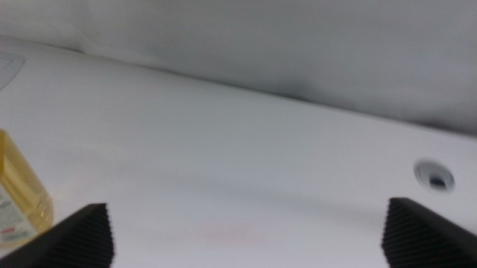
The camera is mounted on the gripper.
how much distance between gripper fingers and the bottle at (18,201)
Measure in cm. 27.8 cm.
